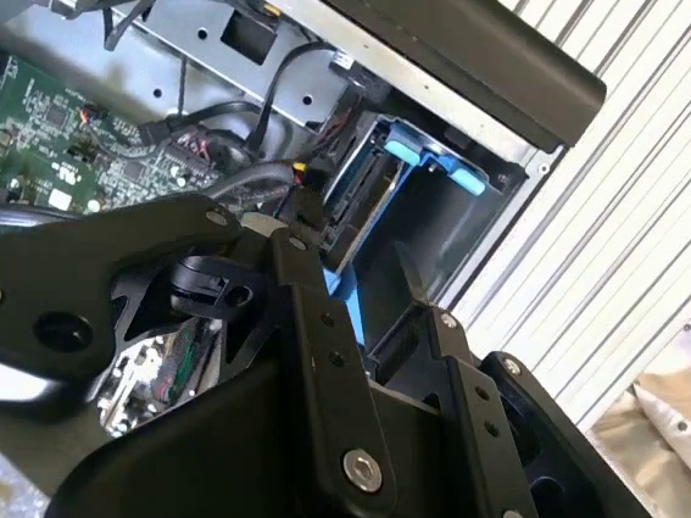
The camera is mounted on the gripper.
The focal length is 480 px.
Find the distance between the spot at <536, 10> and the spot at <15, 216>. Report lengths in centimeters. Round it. 35 cm.
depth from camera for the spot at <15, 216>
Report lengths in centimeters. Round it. 20 cm.
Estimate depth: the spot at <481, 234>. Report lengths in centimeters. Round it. 22 cm.
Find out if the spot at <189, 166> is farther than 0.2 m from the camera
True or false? True.
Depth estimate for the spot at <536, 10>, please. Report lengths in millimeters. 340 mm.
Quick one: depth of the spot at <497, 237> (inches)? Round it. 8 in.
